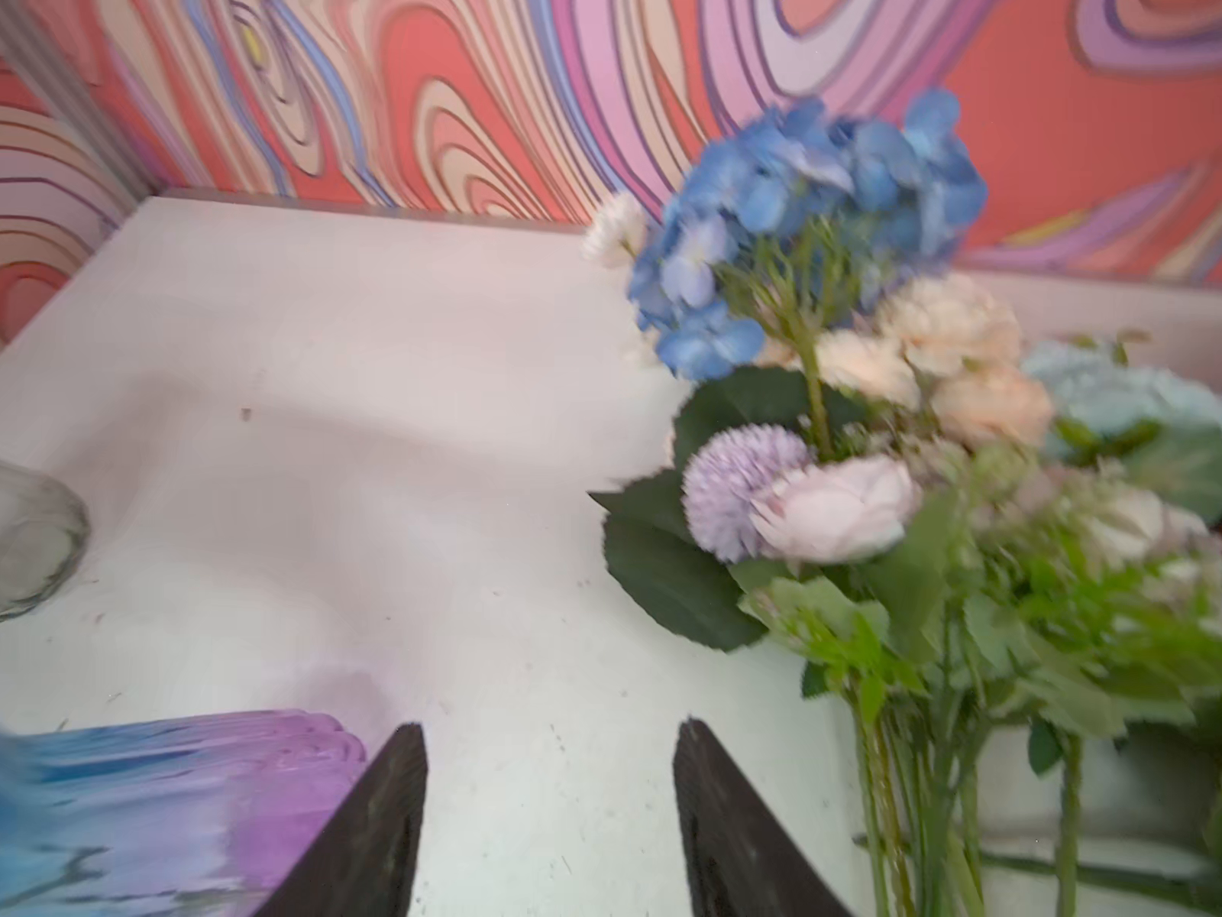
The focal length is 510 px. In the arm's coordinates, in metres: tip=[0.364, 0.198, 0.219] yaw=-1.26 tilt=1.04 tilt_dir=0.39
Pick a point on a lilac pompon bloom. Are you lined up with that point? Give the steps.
Lilac pompon bloom: at (737, 502)
Where the gripper would land if lowered vertically: (601, 786)
Offset right in the picture ≈ 0.072 m
Offset up in the picture ≈ 0.098 m
Picture right, in the arm's axes = (cos(yaw), sin(yaw)) = (cos(-1.26), sin(-1.26)) = (0.306, -0.952)
Picture up, in the arm's axes = (-sin(yaw), cos(yaw)) = (0.952, 0.306)
Move = offset right × picture right + offset up × picture up = 0.072 × (0.306, -0.952) + 0.098 × (0.952, 0.306) = (0.115, -0.039) m
New position = tip + move = (0.364, 0.198) + (0.115, -0.039) = (0.479, 0.159) m
Length of the move = √(0.115² + (-0.039)²) = 0.121 m
Lined up (within 0.02 m)? 0.121 ≥ 0.02, so no
